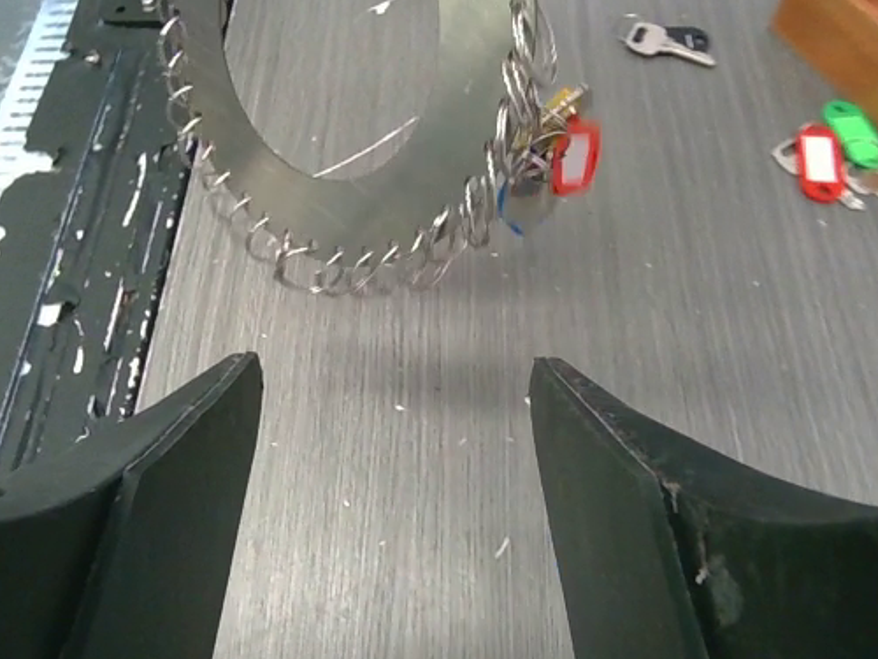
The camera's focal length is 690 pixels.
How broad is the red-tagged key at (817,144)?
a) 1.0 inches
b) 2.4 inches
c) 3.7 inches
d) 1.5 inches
a
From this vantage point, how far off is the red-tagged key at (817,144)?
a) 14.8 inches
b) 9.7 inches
a
